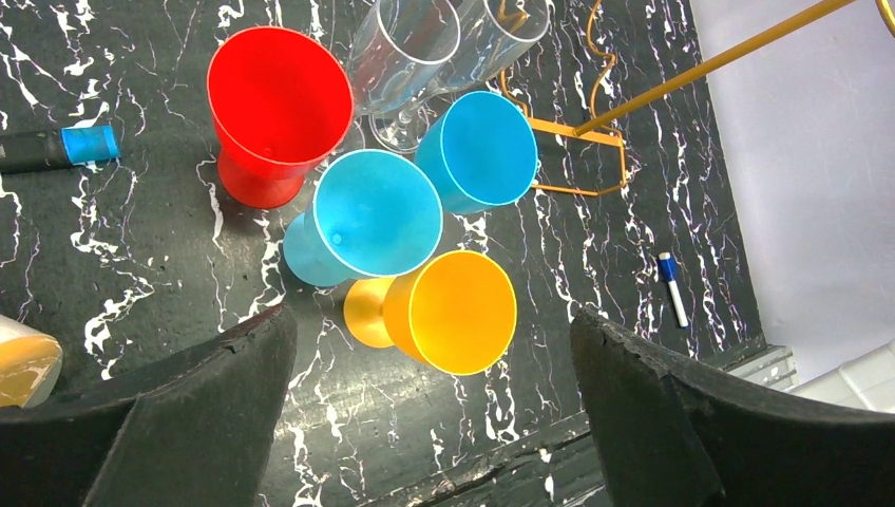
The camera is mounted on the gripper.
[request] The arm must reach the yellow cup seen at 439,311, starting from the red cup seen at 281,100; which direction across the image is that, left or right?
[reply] Right
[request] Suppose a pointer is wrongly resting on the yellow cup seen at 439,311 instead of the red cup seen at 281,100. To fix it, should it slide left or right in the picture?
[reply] Left
